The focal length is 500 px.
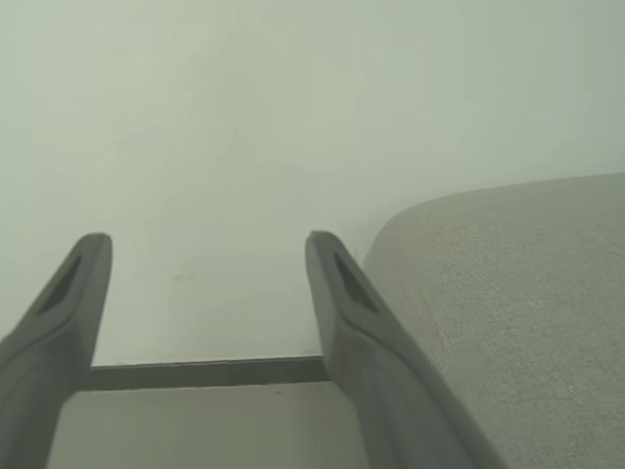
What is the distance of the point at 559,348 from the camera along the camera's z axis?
0.335 m

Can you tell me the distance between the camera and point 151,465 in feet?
2.230

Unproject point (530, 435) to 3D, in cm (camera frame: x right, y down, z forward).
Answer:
(11.8, 10.9, 29.2)

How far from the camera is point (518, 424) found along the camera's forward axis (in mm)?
299

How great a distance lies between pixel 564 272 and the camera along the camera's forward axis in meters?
0.399

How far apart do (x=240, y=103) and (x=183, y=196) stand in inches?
5.79

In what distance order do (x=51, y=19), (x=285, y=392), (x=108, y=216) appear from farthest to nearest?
(x=285, y=392), (x=108, y=216), (x=51, y=19)

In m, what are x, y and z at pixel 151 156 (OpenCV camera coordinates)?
(-0.204, -0.100, 0.628)

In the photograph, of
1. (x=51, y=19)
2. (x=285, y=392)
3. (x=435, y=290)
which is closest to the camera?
(x=435, y=290)

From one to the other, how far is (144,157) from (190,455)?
421 mm

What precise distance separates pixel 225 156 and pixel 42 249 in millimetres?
314

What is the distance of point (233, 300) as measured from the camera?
735 mm

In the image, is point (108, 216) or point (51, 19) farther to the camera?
point (108, 216)

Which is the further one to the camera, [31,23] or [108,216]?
[108,216]

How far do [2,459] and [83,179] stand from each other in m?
0.647

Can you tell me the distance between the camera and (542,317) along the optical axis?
14.26 inches

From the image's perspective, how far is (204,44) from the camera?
566mm

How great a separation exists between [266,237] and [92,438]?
410 millimetres

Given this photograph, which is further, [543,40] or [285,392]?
[285,392]

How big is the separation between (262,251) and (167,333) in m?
0.216

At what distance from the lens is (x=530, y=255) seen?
1.400ft

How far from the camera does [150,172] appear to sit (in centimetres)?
63.9

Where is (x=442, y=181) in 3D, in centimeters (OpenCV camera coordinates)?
(15.7, -6.4, 64.9)
